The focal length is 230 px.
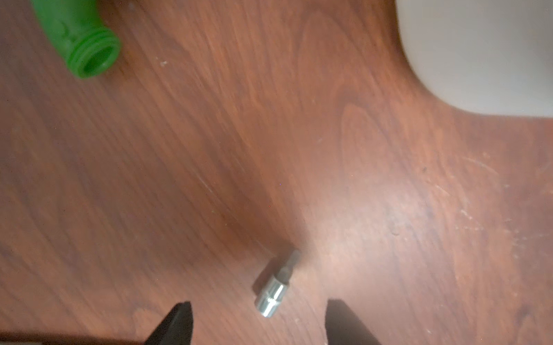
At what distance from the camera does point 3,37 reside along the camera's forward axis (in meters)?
0.090

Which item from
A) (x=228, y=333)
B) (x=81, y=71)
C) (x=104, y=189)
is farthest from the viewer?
(x=228, y=333)

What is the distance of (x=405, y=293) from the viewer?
130mm

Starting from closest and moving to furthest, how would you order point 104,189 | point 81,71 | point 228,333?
1. point 81,71
2. point 104,189
3. point 228,333

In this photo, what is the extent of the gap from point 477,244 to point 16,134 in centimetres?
22.8

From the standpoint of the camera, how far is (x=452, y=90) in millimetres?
107

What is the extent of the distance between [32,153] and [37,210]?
2.6 centimetres

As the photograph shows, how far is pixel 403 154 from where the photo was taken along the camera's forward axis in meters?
0.115

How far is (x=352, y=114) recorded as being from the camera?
4.28 inches

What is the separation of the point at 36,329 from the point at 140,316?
57 millimetres

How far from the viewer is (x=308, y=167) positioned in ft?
0.366

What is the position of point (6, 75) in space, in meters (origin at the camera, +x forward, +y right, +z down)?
(0.093, -0.115, -0.039)

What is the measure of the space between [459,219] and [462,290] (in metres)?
0.040

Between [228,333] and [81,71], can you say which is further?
[228,333]

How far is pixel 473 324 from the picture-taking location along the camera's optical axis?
13.7 centimetres

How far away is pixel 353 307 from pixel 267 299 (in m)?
0.050

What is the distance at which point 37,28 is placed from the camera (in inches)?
3.56

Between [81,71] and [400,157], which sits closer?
[81,71]

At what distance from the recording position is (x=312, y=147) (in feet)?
0.361

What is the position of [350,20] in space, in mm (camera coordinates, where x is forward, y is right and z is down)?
(101, 30, -59)

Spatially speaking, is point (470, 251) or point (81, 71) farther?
point (470, 251)

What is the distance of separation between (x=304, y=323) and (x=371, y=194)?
75mm

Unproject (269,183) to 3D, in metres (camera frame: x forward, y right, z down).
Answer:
(0.111, -0.004, 0.005)
